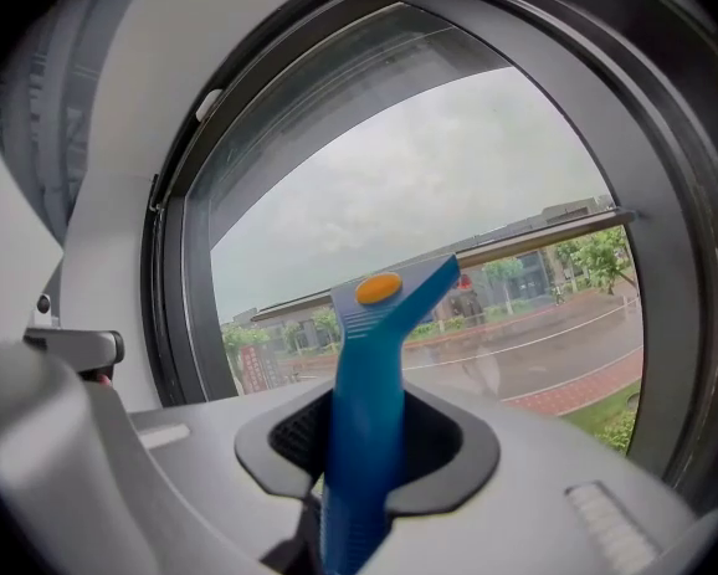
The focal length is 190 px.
Does the handle @ (368, 396) fall at a range of less than 3.1 centimetres from the camera? (Y/N)
=> N
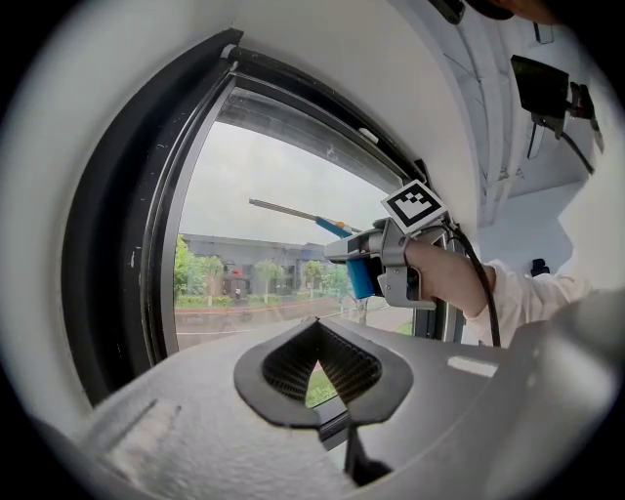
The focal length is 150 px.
Does the squeegee @ (335, 229) fall at a range of less than 10 centimetres from the camera? (Y/N)
=> N
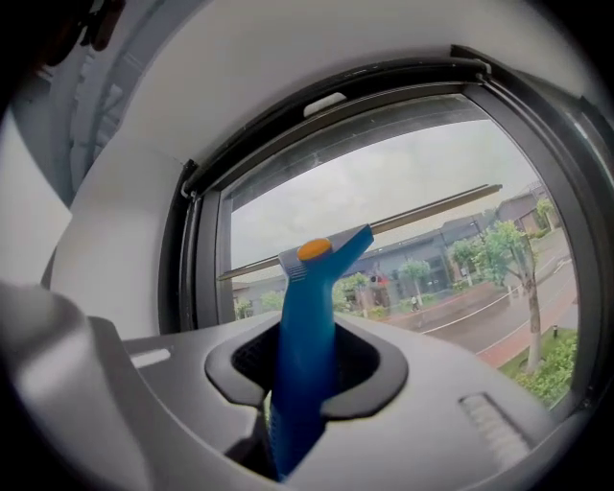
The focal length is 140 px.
Does the blue-handled squeegee @ (306, 327) fall at a range of less than 6 centimetres from the camera? (Y/N)
=> N
